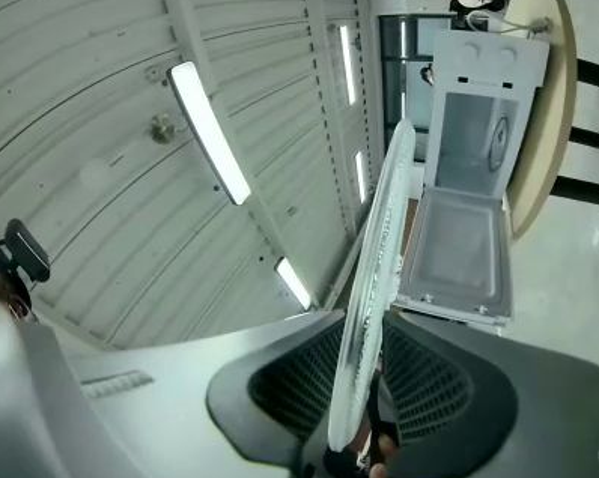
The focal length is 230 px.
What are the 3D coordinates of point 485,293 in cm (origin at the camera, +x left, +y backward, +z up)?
(-41.3, -41.0, -14.5)

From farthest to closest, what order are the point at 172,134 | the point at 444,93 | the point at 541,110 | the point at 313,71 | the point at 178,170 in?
the point at 313,71, the point at 178,170, the point at 172,134, the point at 444,93, the point at 541,110

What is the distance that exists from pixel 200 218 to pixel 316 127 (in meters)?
2.532

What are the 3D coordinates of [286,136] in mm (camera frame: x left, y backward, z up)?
(243, -3236, 1513)

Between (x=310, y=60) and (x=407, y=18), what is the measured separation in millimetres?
3012

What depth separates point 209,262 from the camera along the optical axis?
2.830m

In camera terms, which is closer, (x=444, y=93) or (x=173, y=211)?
(x=444, y=93)

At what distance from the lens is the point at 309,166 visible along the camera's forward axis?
3960 mm

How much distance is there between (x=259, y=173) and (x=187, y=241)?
1249mm

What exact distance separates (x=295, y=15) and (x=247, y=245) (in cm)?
337.3

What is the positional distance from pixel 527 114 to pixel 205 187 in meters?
2.694

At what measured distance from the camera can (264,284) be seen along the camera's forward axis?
3821 millimetres

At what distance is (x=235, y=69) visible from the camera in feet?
7.169

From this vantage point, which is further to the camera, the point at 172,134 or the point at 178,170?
the point at 178,170

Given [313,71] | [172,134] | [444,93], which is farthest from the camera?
[313,71]

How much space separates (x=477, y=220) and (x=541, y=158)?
10.29 inches

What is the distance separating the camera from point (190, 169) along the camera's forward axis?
226.6cm

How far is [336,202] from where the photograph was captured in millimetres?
5280

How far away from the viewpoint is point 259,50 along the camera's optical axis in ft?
7.509

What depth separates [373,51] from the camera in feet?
13.419

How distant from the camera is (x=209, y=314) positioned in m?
3.008

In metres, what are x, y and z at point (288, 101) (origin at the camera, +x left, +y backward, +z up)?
(0.252, -2.998, 1.964)

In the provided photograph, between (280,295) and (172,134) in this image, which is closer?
(172,134)
